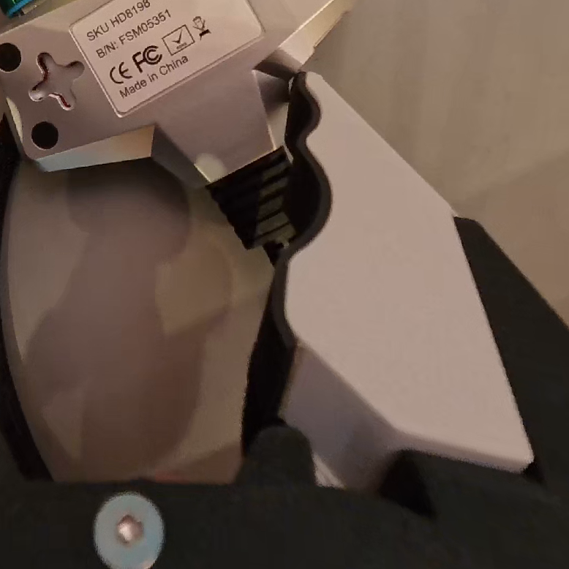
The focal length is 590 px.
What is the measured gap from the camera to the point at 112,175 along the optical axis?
0.17 meters

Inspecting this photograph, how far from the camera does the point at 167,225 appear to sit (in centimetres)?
17.2

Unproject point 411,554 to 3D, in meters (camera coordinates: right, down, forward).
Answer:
(0.008, 0.021, 0.060)

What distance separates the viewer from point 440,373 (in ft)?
0.26

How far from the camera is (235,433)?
0.621ft

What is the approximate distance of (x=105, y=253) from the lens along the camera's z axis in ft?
0.56

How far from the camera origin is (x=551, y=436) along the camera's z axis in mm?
77

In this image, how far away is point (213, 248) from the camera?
17.6 centimetres

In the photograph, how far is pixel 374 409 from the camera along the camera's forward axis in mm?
73

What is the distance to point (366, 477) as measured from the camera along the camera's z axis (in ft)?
0.25
